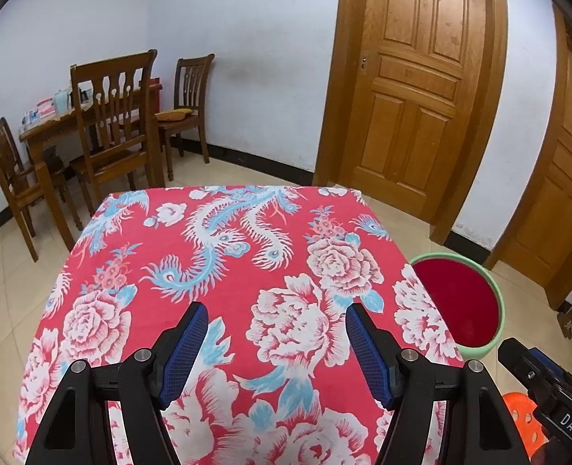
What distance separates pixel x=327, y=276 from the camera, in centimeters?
Around 32.6 centimeters.
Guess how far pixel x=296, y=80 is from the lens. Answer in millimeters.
The camera is 1323 millimeters from pixel x=296, y=80.
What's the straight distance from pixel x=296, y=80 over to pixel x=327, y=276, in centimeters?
~142.9 centimeters
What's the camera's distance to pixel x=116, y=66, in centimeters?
Estimated at 62.1 centimeters.
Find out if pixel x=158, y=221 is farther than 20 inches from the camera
no
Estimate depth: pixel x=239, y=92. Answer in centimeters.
Close to 154.3 centimeters.
